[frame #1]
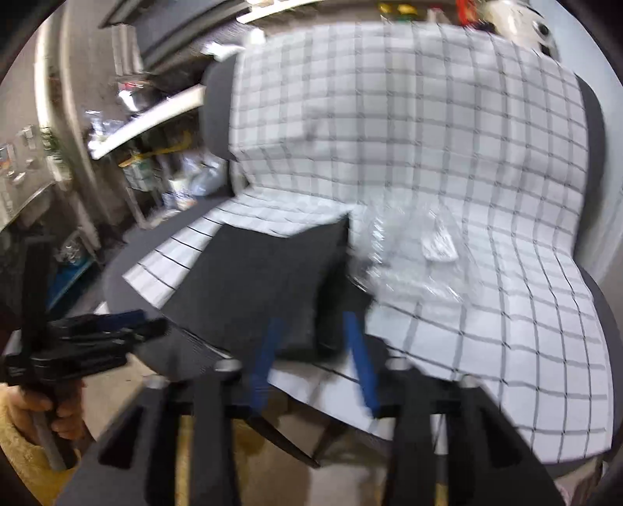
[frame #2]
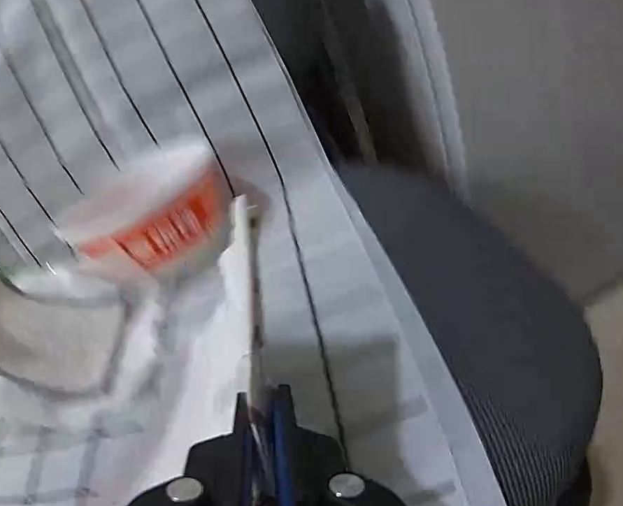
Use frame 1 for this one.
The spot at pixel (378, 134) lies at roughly 0.33 m from the camera.
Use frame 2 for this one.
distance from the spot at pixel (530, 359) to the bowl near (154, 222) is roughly 0.24 m
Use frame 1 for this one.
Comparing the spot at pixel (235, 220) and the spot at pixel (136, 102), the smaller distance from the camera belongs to the spot at pixel (235, 220).
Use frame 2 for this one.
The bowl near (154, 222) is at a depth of 0.28 m.
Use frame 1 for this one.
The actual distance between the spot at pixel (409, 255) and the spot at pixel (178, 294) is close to 0.28 m.
